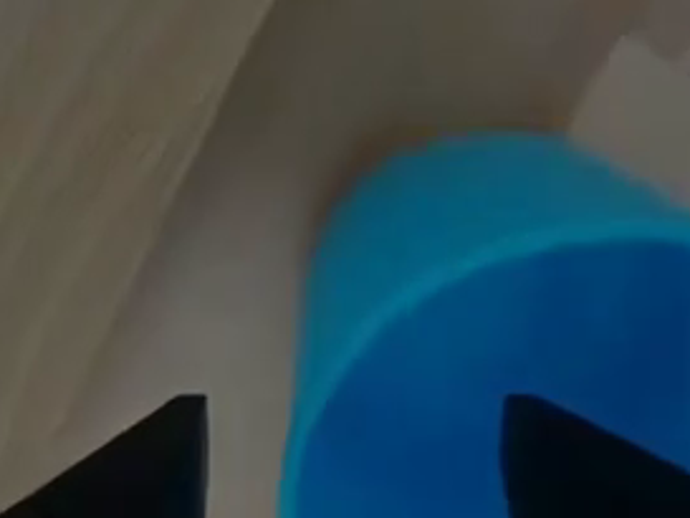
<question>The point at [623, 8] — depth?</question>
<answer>18.5 cm.</answer>
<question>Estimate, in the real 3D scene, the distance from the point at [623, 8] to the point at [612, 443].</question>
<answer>Close to 12.5 cm.</answer>
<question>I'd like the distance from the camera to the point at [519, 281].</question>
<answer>Its depth is about 19.4 cm.</answer>
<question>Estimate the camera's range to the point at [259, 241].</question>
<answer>19.7 cm from the camera.</answer>
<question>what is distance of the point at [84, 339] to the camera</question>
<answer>It's about 16.3 cm away.</answer>
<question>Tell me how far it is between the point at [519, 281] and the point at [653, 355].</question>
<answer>They're about 3.3 cm apart.</answer>
